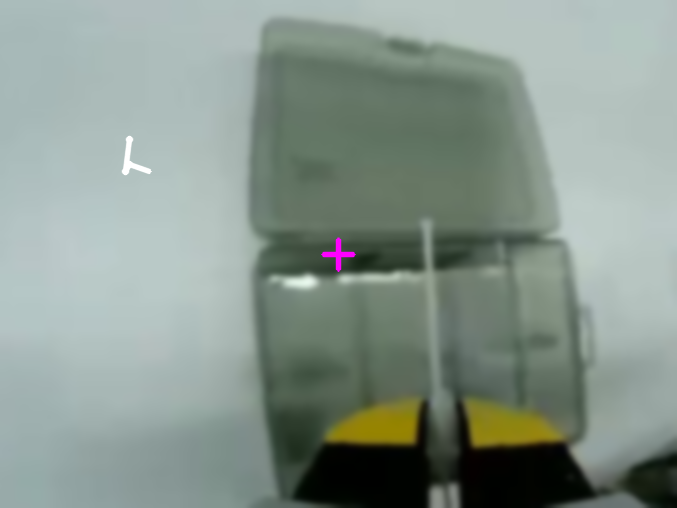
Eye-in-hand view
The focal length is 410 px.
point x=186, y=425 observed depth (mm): 182
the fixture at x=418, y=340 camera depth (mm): 217
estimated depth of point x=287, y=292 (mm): 204
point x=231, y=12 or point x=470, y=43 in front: point x=231, y=12
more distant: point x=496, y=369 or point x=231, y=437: point x=496, y=369
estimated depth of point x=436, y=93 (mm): 224
